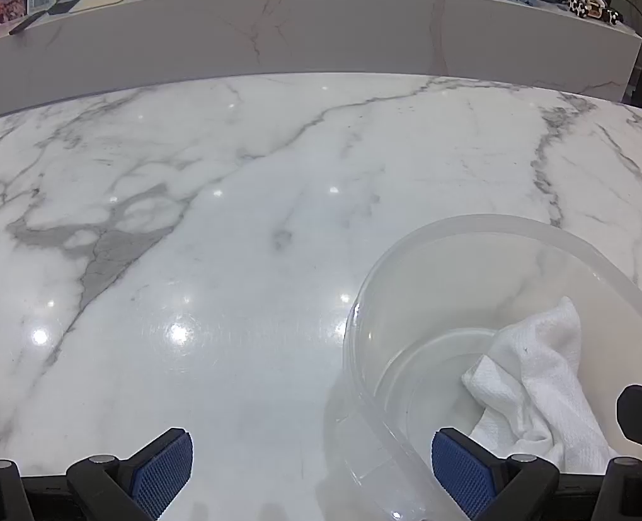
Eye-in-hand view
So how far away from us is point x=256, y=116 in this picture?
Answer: 43.7 cm
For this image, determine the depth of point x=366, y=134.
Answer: 41.3 cm
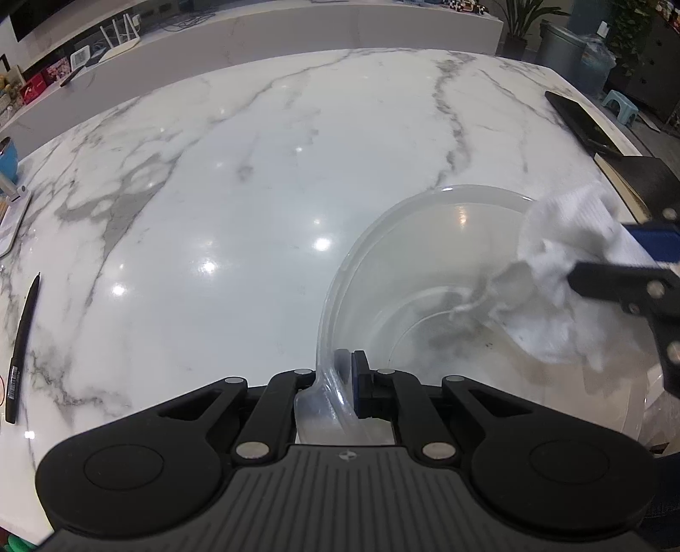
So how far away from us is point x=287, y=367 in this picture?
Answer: 20.3 cm
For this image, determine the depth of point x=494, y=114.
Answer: 37.8 cm
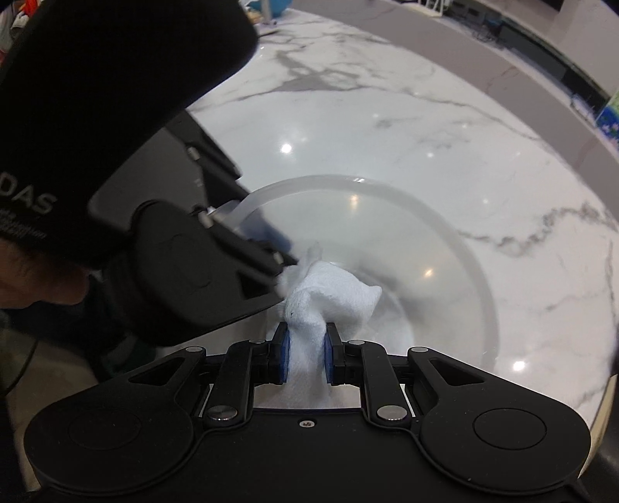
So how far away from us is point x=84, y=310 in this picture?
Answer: 33.9 cm
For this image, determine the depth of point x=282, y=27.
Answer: 43.7 cm
